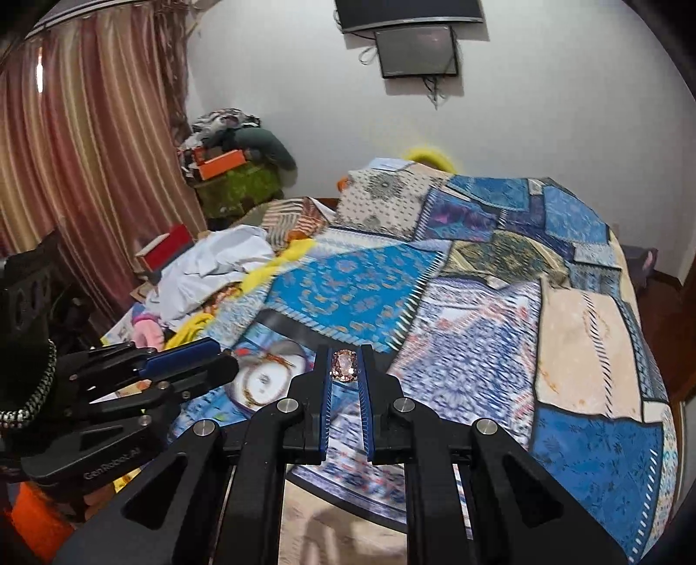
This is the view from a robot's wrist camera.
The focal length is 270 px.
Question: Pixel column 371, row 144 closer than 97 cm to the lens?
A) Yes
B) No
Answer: B

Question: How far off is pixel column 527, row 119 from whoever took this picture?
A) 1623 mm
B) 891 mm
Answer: B

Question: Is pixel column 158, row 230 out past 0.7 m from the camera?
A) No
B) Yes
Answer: B

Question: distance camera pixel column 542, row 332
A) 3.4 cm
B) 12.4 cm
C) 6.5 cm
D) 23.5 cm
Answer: D

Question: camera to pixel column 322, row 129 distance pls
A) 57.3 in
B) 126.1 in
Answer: A

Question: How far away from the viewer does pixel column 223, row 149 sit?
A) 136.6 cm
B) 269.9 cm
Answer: A

